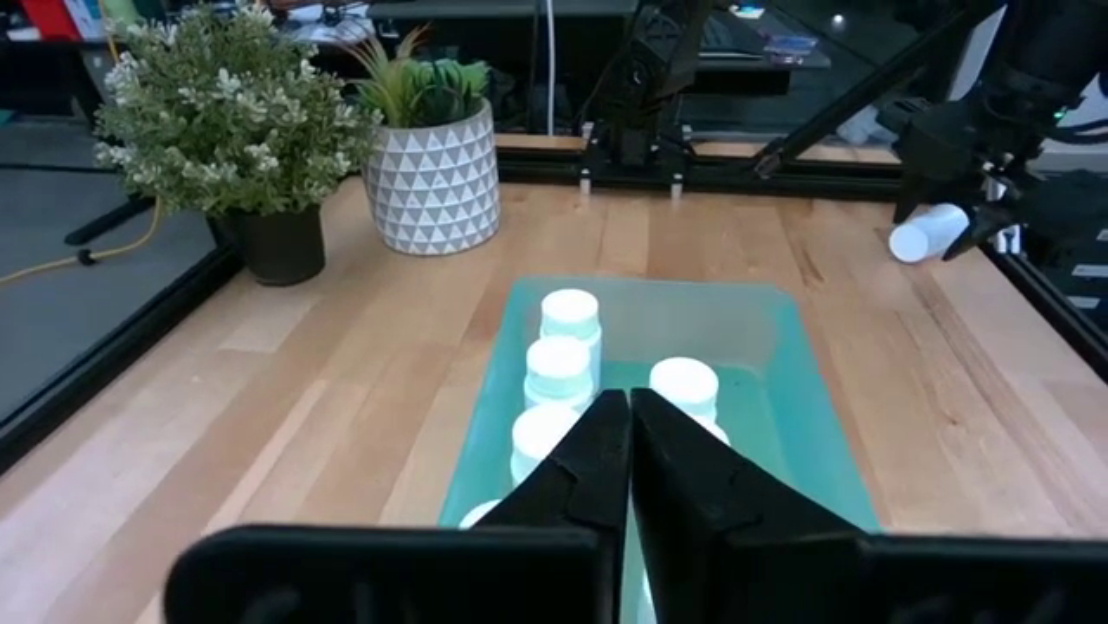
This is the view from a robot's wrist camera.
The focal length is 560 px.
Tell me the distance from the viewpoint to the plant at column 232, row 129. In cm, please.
39.0
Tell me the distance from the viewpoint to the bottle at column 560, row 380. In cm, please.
31.2
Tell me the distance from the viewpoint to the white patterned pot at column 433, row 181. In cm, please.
51.0
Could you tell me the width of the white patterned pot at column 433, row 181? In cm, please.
12.3
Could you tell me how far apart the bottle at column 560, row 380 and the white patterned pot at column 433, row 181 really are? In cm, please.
27.8
